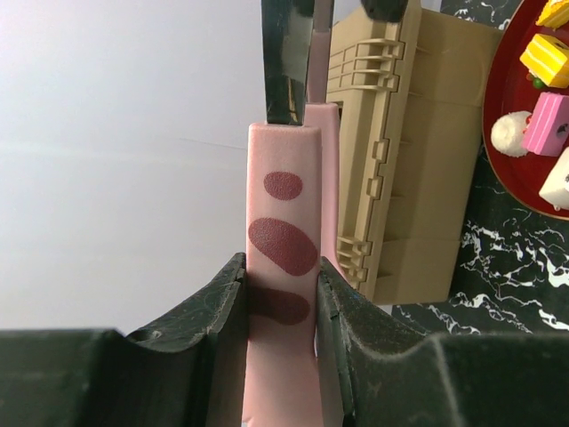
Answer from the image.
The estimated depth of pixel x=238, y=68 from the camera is 0.695 metres.
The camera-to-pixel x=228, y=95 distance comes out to 0.700 metres.
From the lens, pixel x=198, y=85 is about 0.690 metres away.
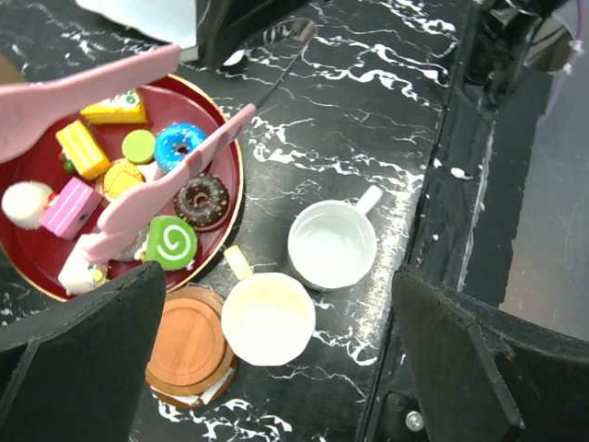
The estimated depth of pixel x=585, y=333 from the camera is 0.471 metres.
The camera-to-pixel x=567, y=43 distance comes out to 0.561 metres.
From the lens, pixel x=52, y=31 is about 0.540 metres away.
